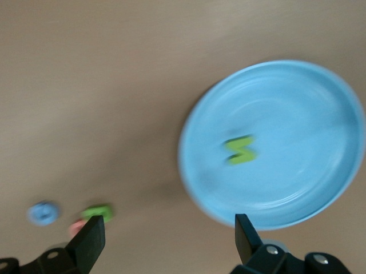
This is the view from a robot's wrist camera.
In the wrist camera image, does the gripper need to move up or down to point straight at the blue plate at pixel [297, 102]?
up
Determine the left-right offset of the blue plate at pixel [297, 102] from the fingertips. (in cm) Round it.
14 cm to the right
In the direction the gripper is pointing, how far off is the blue plate at pixel [297, 102]? (in cm) Round it.
9 cm
